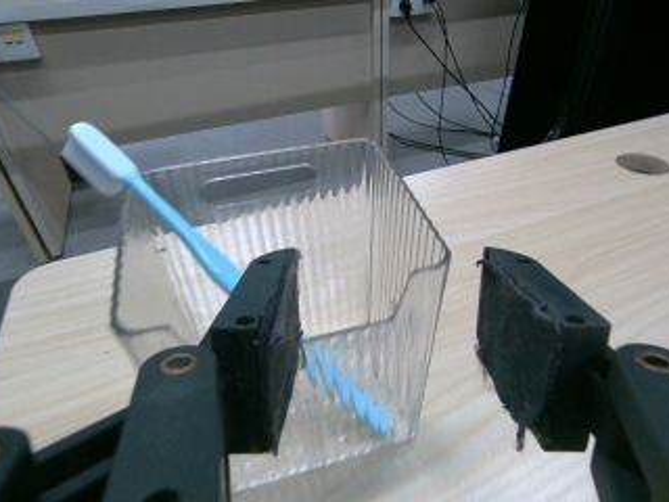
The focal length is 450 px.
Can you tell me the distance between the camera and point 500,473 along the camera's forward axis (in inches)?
7.58

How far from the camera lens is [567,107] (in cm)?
136.3

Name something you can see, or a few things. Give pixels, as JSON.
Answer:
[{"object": "clear tub", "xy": [345, 308]}, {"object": "blue toothbrush", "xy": [226, 272]}]

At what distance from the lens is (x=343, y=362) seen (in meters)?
0.16

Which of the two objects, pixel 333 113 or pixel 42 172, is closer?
pixel 42 172

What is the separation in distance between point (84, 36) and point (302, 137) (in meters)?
1.06

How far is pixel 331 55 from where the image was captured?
1444mm

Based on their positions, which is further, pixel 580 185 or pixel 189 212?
pixel 580 185

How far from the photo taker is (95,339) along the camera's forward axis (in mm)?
284

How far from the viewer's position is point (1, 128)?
1.31 metres

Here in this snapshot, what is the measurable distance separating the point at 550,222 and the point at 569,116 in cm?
121.6

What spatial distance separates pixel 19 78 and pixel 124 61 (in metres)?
0.27

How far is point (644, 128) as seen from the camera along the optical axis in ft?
1.62

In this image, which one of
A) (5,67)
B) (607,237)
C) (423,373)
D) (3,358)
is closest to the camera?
(423,373)

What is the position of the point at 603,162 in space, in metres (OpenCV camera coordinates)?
(0.263, -0.087, 0.430)

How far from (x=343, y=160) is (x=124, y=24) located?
1318 millimetres

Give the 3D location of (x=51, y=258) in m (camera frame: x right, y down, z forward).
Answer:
(-0.956, 0.025, 1.560)

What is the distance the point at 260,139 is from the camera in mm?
2162
